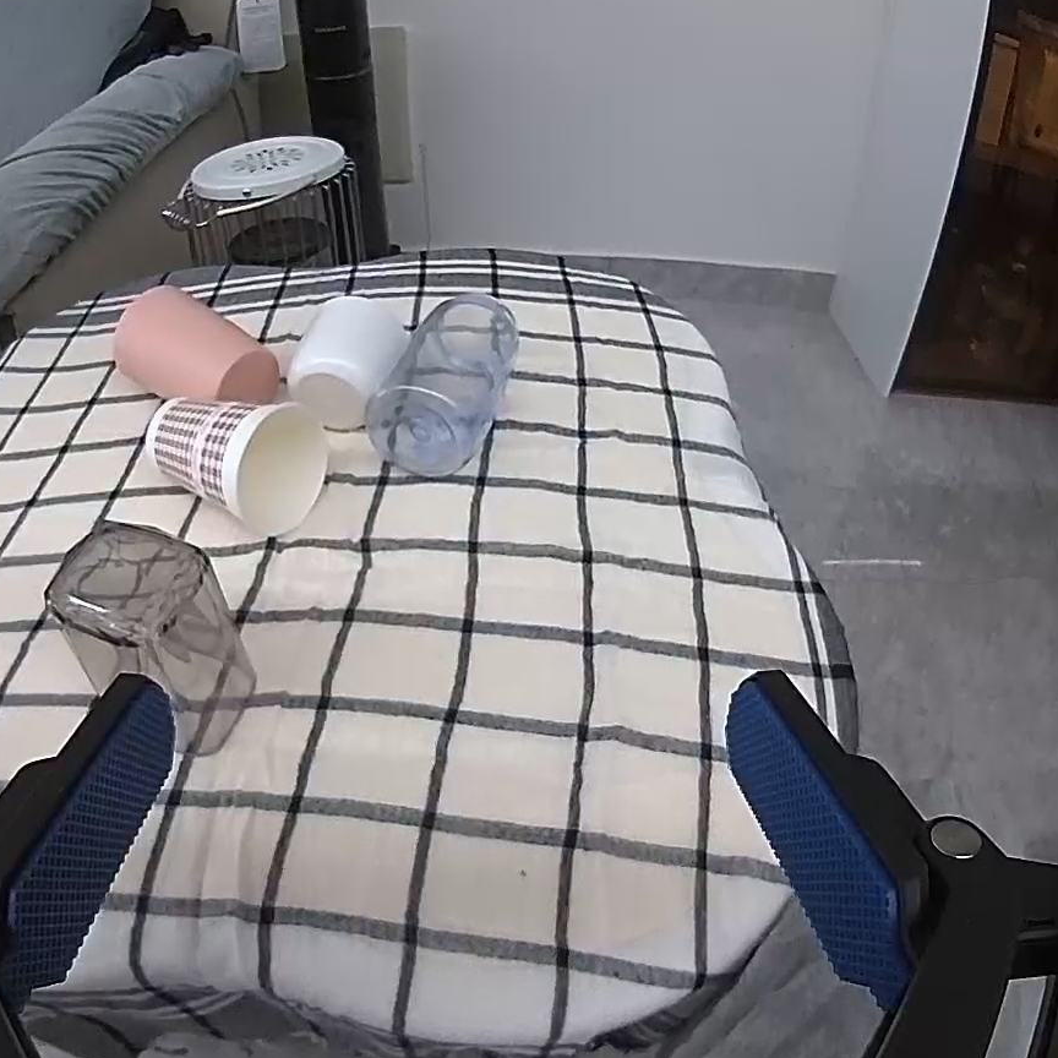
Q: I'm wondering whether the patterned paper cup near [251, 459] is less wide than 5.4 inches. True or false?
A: true
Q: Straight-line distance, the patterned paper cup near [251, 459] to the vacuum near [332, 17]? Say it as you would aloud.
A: thirty-five inches
